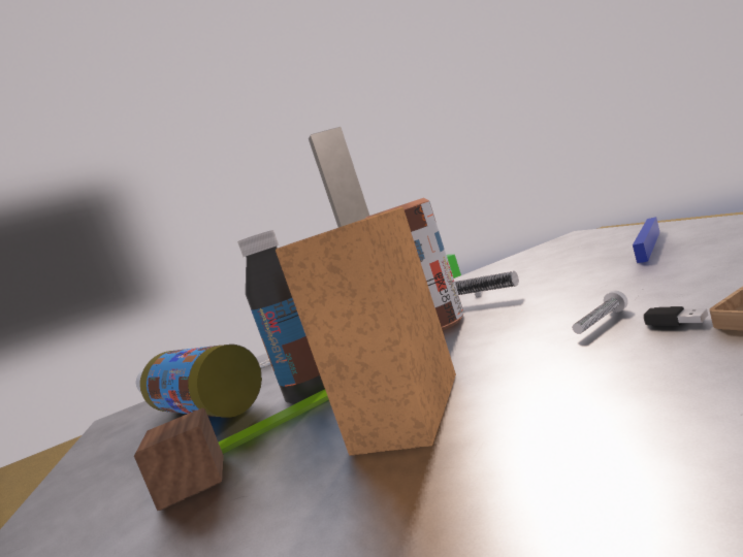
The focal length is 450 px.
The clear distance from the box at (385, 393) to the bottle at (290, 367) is 2.4 in.
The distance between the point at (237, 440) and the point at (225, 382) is 2.7 in.
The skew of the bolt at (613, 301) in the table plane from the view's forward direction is 58 deg.
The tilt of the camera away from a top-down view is 83 deg.
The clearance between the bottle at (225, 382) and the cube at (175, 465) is 2.3 in.
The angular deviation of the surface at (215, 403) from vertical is 0 deg.
